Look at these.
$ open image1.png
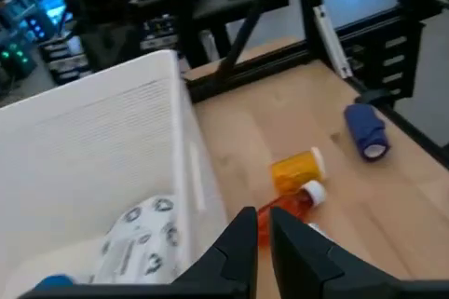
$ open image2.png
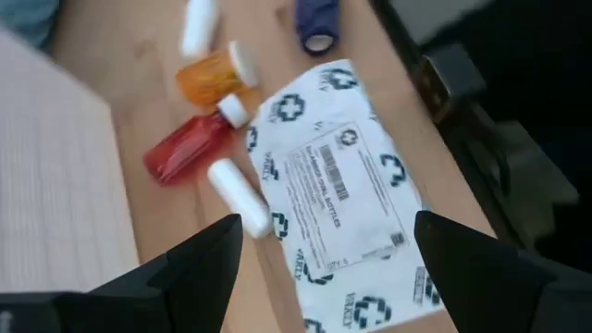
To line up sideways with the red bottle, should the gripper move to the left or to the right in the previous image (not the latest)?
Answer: Right.
